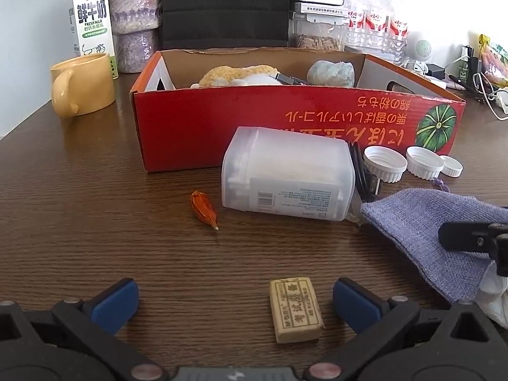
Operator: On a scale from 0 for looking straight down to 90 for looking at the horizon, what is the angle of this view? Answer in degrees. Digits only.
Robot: 55
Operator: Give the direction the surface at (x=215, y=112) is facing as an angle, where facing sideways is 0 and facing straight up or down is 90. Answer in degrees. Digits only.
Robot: 3
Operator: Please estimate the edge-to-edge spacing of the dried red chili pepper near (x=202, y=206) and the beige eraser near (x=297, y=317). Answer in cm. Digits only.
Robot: 5.9
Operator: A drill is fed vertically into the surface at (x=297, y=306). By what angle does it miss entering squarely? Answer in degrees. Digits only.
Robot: 3
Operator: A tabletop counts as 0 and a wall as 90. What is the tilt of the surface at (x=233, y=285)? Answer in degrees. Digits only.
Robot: 0
